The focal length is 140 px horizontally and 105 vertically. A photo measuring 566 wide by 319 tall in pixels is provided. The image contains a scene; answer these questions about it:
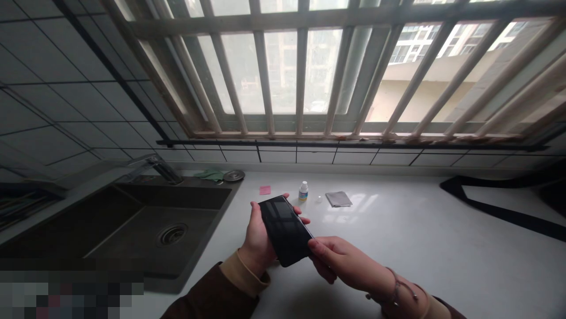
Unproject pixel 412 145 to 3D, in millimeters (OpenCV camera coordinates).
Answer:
(440, -67, 498)

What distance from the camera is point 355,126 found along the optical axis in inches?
19.20

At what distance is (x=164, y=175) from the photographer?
524mm

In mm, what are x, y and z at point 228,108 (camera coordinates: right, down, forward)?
(-2203, -2560, 5312)

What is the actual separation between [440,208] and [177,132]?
0.952 metres

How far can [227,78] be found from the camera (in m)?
0.397

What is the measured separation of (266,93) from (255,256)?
1.693 ft

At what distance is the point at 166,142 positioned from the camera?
550 mm

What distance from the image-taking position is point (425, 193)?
50.7 cm

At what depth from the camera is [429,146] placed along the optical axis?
496 mm

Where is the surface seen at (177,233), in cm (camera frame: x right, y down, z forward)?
(-47.2, 41.9, 60.9)

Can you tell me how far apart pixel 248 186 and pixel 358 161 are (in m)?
0.701

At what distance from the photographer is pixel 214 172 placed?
1.887ft

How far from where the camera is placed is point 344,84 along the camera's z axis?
1.612ft

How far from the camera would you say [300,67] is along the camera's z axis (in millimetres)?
364

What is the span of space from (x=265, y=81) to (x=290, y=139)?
0.239 metres

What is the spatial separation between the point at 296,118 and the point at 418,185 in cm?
57.0
